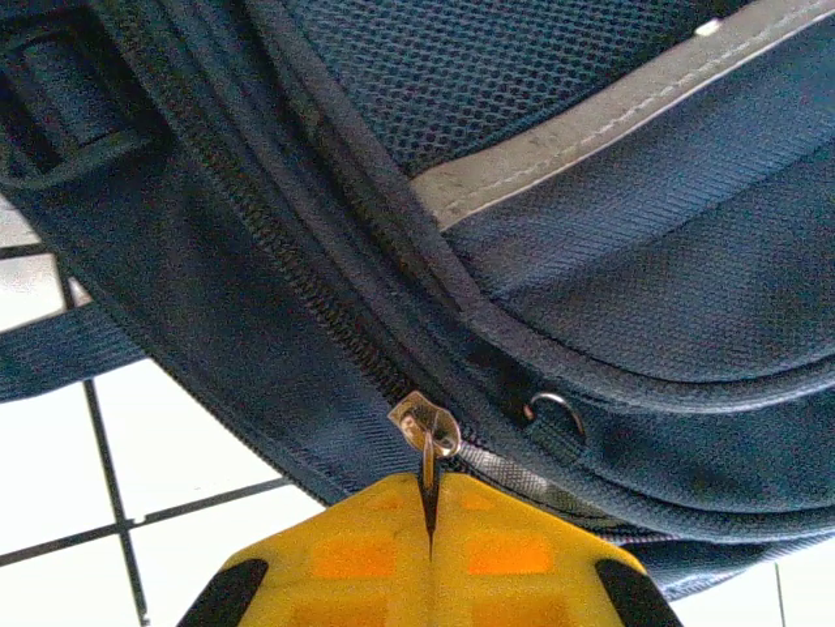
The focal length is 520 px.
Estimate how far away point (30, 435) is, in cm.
17.2
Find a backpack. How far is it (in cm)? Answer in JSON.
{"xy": [546, 216], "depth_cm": 8.6}
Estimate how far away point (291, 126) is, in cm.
9.4
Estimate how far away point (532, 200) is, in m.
0.09
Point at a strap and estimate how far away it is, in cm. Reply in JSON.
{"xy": [65, 349], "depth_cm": 17.2}
